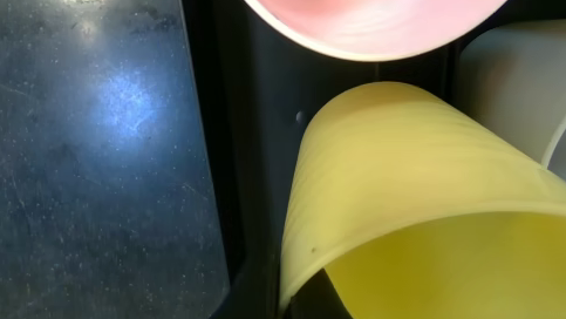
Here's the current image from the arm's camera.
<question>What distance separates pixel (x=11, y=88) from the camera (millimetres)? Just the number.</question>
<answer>157</answer>
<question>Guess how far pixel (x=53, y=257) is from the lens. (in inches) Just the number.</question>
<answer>7.7</answer>
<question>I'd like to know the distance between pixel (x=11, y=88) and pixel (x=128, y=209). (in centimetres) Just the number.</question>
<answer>7.6</answer>
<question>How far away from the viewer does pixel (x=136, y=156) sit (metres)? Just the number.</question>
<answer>0.176</answer>
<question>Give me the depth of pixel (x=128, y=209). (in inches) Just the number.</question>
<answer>7.4</answer>
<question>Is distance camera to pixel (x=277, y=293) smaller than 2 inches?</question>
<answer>no</answer>
